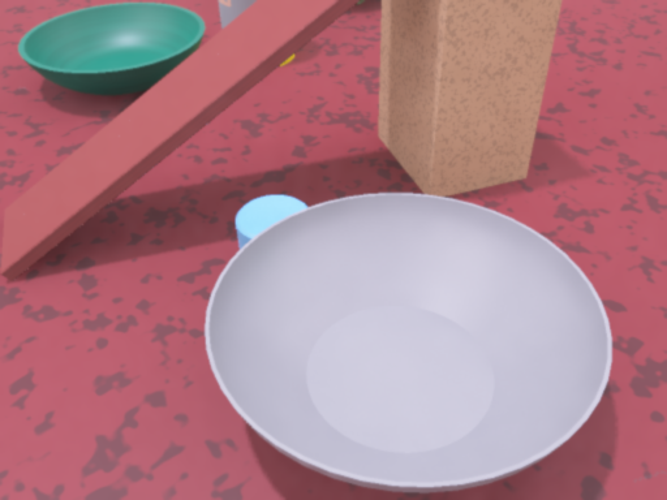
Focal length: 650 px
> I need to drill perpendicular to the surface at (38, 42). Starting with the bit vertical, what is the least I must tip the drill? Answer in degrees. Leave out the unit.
63
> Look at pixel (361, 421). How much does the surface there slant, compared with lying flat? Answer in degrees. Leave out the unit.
0
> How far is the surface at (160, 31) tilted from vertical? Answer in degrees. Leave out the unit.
44
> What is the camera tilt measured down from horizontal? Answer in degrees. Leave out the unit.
40
